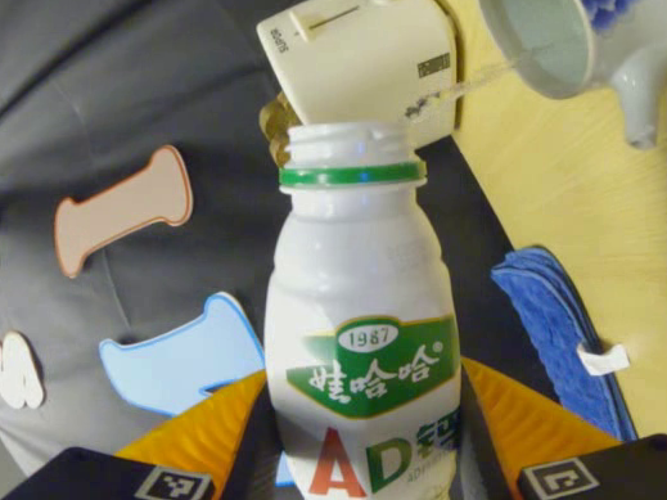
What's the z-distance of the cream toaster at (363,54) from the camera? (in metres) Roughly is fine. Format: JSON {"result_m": 0.30}
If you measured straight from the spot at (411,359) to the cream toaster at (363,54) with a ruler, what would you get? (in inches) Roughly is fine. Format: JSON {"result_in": 12}
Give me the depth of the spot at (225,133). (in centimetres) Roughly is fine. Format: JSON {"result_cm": 60}
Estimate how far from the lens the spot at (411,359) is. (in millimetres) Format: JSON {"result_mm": 102}
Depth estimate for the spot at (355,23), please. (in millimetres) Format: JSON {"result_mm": 301}
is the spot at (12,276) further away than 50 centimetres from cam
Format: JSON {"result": true}
